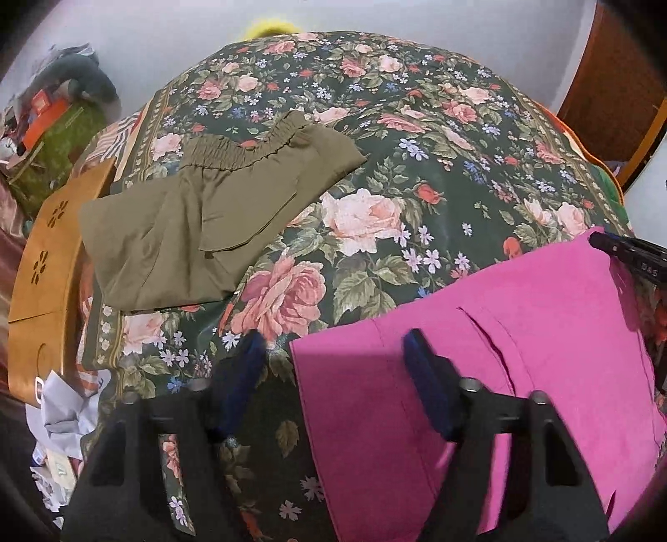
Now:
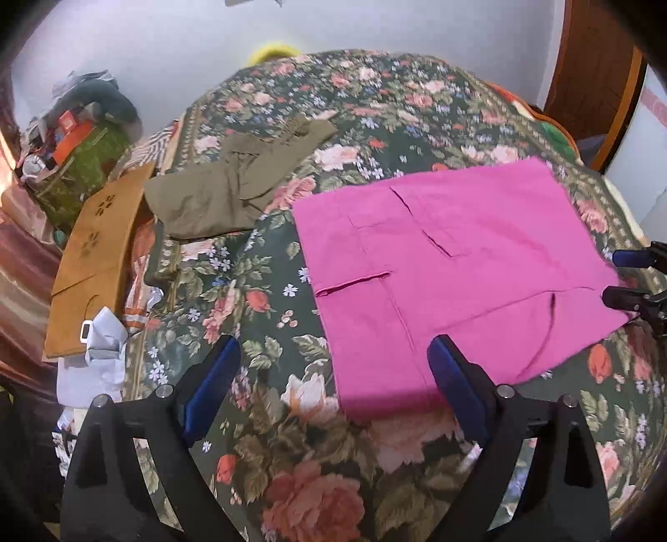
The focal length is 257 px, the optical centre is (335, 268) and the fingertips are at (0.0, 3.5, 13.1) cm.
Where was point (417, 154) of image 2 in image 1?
[483, 220]
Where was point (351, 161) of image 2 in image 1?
[391, 236]
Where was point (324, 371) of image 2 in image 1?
out of view
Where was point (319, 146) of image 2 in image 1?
[331, 188]
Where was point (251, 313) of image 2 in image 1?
out of view
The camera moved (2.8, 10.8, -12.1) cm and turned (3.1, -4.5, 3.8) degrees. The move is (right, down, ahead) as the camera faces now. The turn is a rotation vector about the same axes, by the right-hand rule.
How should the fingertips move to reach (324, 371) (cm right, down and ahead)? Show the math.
In image 1: out of view, so can't triangulate
Depth ≈ 14.9 cm
Right of the camera ≈ -0.7 cm
Down from the camera ≈ 6.3 cm
From the fingertips = (right, down, depth) - fingertips = (-0.7, 6.3, 14.9) - (0.0, 3.5, 13.1) = (-0.7, 2.8, 1.8) cm
Is that point where the fingertips would close? no
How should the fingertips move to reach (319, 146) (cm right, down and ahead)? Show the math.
In image 1: (331, 188)
Lens distortion: too large to triangulate
Depth ≈ 30.6 cm
Right of the camera ≈ -2.0 cm
Down from the camera ≈ -15.8 cm
From the fingertips = (right, down, depth) - fingertips = (-2.0, -15.8, 30.6) - (0.0, 3.5, 13.1) = (-2.0, -19.3, 17.5) cm
Is that point where the fingertips would close? no
